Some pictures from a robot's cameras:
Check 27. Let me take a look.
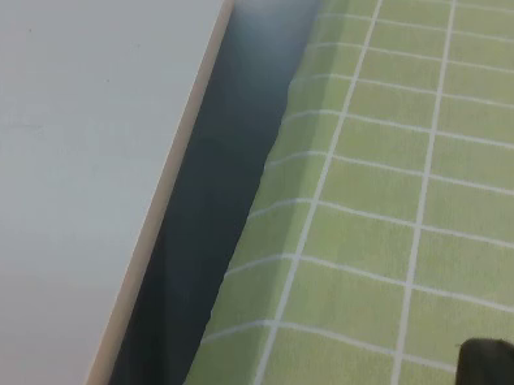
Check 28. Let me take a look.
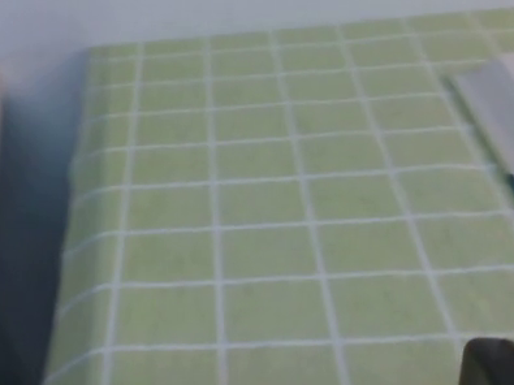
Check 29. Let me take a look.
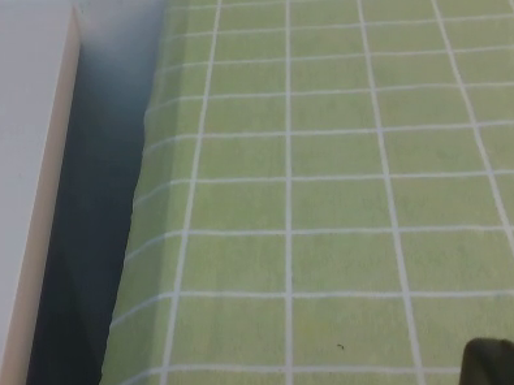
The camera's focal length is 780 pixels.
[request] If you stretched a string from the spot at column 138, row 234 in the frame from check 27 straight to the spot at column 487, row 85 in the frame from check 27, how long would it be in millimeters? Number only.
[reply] 223
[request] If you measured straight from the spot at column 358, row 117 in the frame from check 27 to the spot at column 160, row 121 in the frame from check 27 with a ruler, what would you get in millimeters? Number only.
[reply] 114
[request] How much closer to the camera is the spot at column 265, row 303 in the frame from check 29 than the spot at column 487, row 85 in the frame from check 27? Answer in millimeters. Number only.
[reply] 136
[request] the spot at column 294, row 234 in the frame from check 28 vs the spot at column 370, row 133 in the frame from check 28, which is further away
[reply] spot at column 370, row 133 in the frame from check 28
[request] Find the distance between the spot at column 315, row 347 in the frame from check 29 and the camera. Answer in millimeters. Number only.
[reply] 308
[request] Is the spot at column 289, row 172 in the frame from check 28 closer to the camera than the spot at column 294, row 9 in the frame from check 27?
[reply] yes
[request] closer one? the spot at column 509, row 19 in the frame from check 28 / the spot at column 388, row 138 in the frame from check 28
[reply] spot at column 388, row 138 in the frame from check 28
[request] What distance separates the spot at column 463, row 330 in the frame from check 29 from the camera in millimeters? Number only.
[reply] 311
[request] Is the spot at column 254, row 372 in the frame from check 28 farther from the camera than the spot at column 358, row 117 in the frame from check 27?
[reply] no
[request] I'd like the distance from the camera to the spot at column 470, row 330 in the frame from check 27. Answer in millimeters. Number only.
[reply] 317
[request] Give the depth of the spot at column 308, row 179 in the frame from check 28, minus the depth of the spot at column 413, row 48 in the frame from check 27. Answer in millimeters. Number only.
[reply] -70
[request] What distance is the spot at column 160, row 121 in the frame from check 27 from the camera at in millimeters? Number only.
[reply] 455
